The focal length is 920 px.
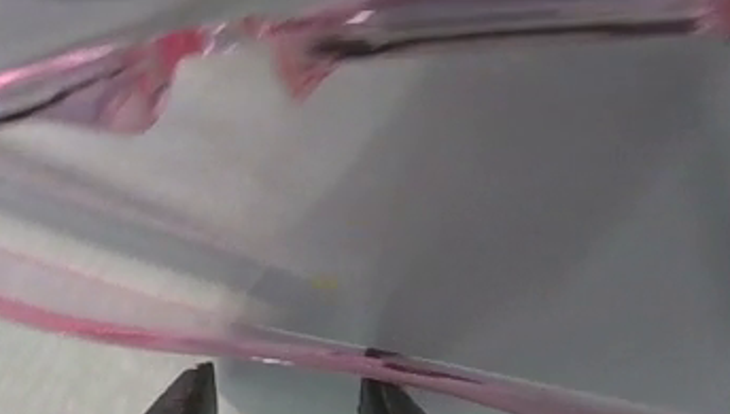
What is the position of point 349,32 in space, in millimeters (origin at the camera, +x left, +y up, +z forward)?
(3, 27, 144)

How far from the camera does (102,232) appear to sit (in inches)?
6.07

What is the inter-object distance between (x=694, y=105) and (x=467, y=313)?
4.6 cm

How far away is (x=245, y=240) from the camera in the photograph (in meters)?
0.151

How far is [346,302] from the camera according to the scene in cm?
15.0

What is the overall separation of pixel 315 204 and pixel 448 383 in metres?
0.036

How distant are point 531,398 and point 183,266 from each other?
0.061m

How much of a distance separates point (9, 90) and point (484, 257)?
84 mm

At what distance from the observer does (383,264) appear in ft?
0.487

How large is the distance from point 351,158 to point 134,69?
3.8 cm

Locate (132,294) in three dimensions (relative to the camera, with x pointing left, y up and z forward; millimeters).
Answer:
(40, -15, 155)

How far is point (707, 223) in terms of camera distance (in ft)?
0.464

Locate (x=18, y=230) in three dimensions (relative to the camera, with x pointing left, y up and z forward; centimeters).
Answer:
(6.1, -0.4, 15.6)

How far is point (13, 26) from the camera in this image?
0.151m

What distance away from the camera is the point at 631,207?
14.2 cm

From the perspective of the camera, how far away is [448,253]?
0.147 meters

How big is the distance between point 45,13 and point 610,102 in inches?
3.58

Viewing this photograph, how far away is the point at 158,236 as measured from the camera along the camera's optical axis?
0.153 meters
